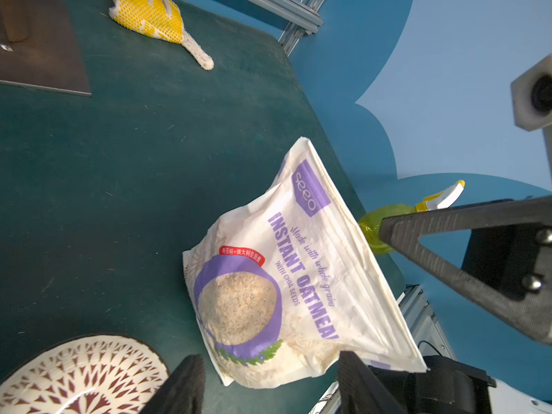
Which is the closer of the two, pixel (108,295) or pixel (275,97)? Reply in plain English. I'd say pixel (108,295).
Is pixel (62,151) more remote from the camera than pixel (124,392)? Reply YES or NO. YES.
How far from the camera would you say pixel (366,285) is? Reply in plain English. Around 13.2 centimeters.
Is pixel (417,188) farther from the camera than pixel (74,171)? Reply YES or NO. YES.
